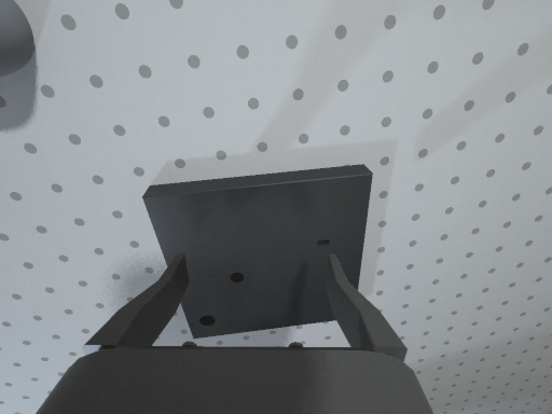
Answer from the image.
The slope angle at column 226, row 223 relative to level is 0 degrees.
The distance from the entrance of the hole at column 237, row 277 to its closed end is 0.009 m.
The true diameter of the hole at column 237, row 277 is 0.010 m.
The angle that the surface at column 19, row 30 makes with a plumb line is 7 degrees.
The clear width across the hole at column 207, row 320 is 0.013 m.
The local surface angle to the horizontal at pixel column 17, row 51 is 85 degrees.
